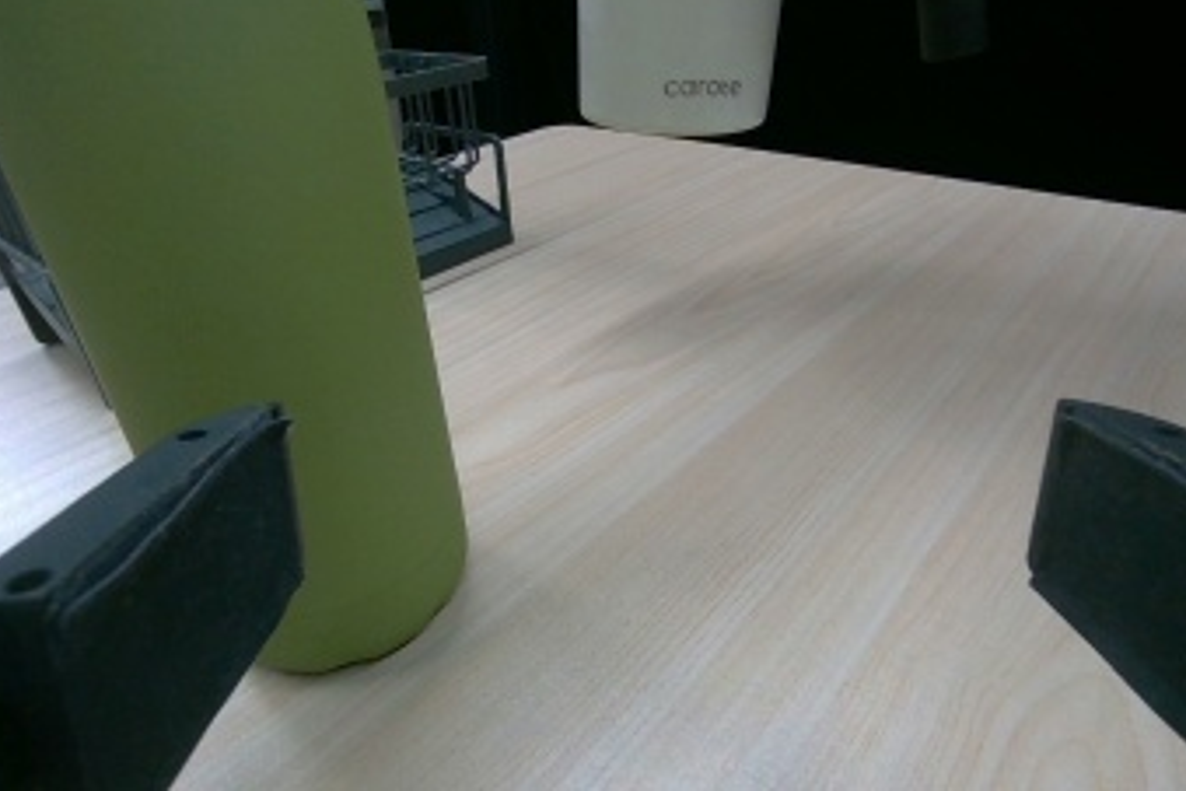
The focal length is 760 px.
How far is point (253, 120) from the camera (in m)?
0.128
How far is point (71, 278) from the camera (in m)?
0.139
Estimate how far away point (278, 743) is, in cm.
17.1
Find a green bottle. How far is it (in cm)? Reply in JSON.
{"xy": [176, 82], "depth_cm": 12.1}
